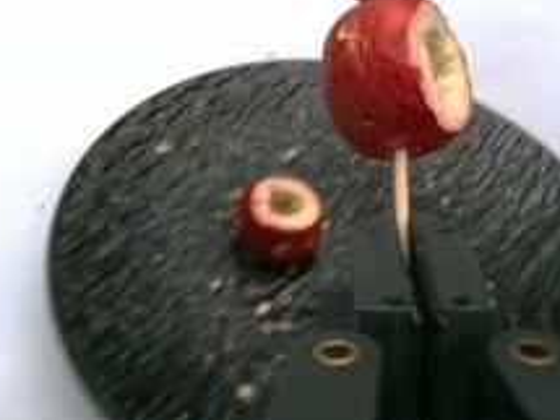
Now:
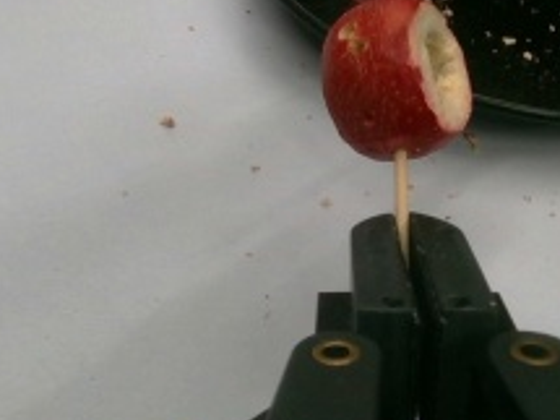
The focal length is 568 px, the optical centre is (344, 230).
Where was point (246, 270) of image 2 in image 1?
out of view
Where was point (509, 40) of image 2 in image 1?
hidden
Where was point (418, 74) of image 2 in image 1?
moved
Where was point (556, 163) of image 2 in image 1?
out of view
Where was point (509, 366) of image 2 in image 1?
on the gripper
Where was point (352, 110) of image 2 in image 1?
on the gripper
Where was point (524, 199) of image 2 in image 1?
out of view
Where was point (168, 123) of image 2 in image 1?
out of view
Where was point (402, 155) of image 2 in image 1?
on the gripper
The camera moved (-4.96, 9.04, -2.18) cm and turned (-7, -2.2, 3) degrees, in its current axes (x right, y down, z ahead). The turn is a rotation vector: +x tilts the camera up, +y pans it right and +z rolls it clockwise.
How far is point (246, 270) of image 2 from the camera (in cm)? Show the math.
In image 1: out of view, so can't triangulate
Estimated depth ≈ 14.9 cm
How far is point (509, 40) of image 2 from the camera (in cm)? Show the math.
In image 1: hidden, so can't triangulate
Estimated depth ≈ 20.5 cm
